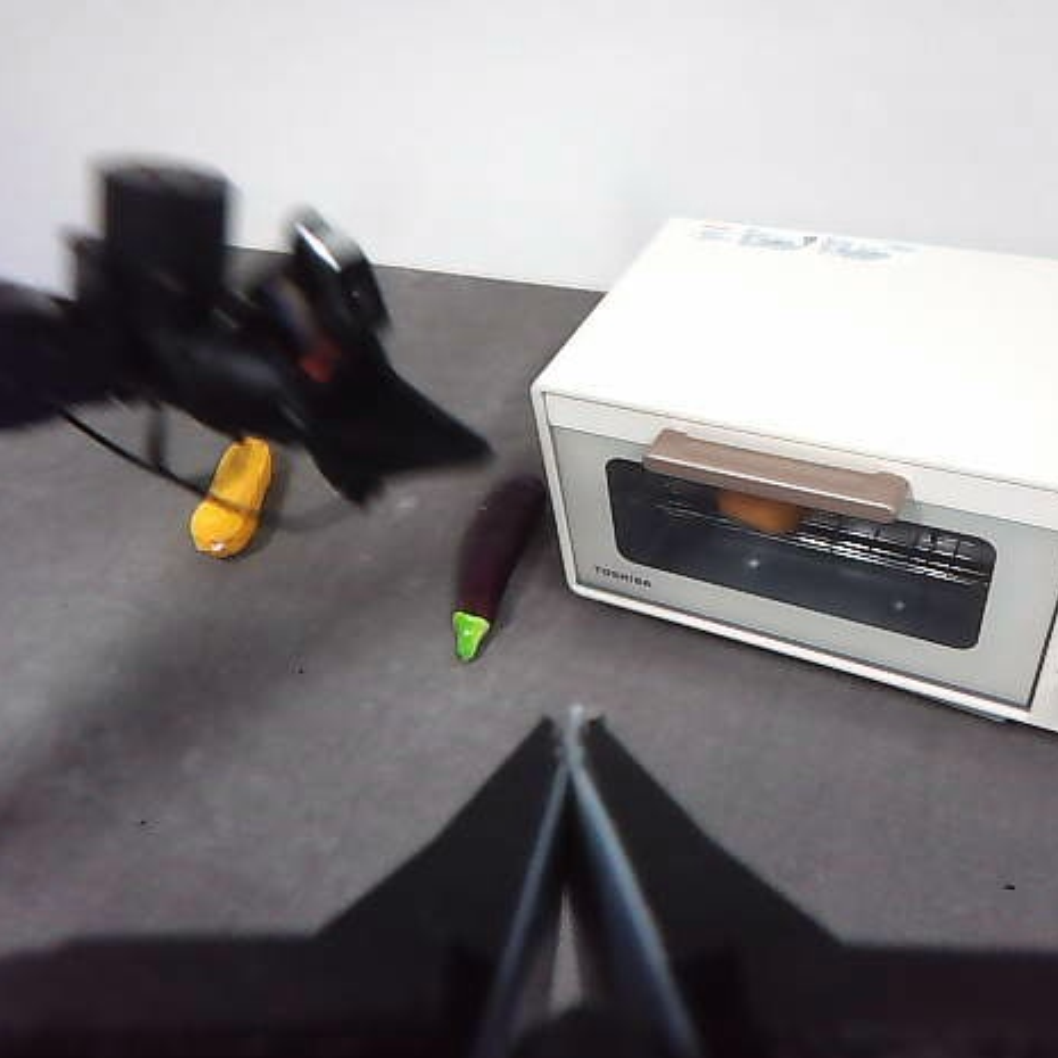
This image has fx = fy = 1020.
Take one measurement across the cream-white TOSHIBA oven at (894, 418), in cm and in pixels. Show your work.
Real span ≈ 26.8 cm
Edge pixels: (863, 675), (916, 246)
Apparent span = √((916 - 863)² + (675 - 246)²) = 432 px
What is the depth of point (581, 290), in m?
1.031
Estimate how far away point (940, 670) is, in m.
0.600
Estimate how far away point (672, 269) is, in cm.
65.9
